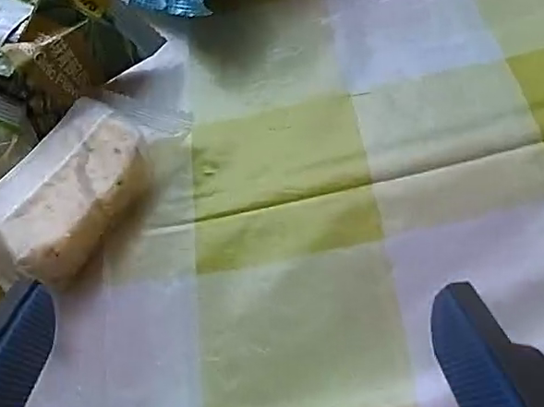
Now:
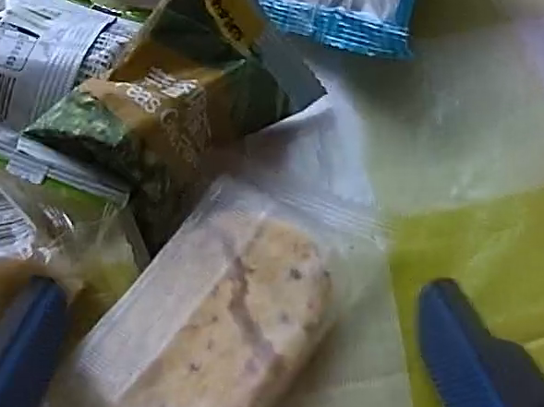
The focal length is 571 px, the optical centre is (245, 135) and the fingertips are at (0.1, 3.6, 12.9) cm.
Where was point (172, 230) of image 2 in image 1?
[49, 130]
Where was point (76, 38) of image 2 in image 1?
[7, 22]
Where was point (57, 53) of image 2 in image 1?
out of view
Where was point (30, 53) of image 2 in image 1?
out of view
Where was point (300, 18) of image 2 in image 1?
out of view
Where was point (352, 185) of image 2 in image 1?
[177, 101]
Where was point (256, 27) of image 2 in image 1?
[106, 1]
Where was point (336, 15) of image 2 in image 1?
out of view
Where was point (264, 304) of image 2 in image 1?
[96, 169]
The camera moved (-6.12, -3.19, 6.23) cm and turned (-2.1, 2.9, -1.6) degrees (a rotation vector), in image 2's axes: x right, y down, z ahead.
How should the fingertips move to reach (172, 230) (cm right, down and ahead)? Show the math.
Match in image 1: (49, 130)
Lens distortion: small
Corrected for the turn = (49, 130) rotated by (2.1, -2.9, 1.6) degrees = (16, 103)
Parallax in x = 16 - 172 = -156 px
Pixels from centre = 16 - 245 = -229 px
Depth = (focal length * move right - pixels from centre * move ahead) / parallax = (571 * (-6.12) - (-229) * 6.23) / (-156) = (-3494.52 - (-1426.67)) / (-156) = -2067.85 / (-156) = 13.3 cm
Right of the camera = (x - centre x) * depth / focal length = (172 - 245) * 13.3 / 571 = -1.7 cm
Down from the camera = (y - centre y) * depth / focal length = (230 - 135) * 13.3 / 571 = 2.2 cm
From the fingertips = (right, down, depth) - fingertips = (-1.7, 2.2, 13.3) - (0.1, 3.6, 12.9) = (-1.8, -1.4, 0.4) cm
Is that point where the fingertips would close? maybe
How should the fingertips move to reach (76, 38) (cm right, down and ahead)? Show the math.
Match in image 1: (7, 22)
Lens distortion: too large to triangulate
Depth by eye: about 14.7 cm
Right of the camera: about -4.5 cm
Down from the camera: about -2.6 cm
From the fingertips = (right, down, depth) - fingertips = (-4.5, -2.6, 14.7) - (0.1, 3.6, 12.9) = (-4.6, -6.2, 1.8) cm
Is that point where the fingertips would close? no
